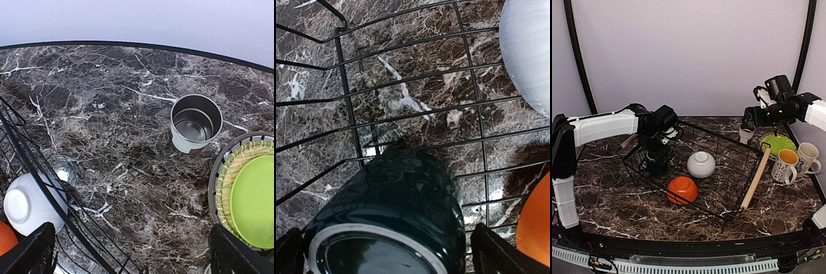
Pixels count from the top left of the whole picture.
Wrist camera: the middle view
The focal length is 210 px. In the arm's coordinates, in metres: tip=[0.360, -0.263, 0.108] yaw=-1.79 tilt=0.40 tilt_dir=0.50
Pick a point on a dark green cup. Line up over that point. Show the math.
Dark green cup: pixel (388, 214)
Going straight down, the gripper lands at: (388, 239)
Gap right in the picture: about 0.004 m
Gap up in the picture: about 0.023 m
Picture right, in the arm's axes = (cos(yaw), sin(yaw)) = (cos(-1.79), sin(-1.79)) = (-0.217, -0.976)
Picture up, in the arm's axes = (-sin(yaw), cos(yaw)) = (0.976, -0.217)
Move = gap right * picture right + gap up * picture up = 0.004 * (-0.217, -0.976) + 0.023 * (0.976, -0.217) = (0.022, -0.009) m
New position = tip + move = (0.360, -0.263) + (0.022, -0.009) = (0.382, -0.272) m
Length of the move = sqrt(0.022^2 + (-0.009)^2) = 0.024 m
Lined up before moving (within 0.02 m)? 0.024 >= 0.02, so no
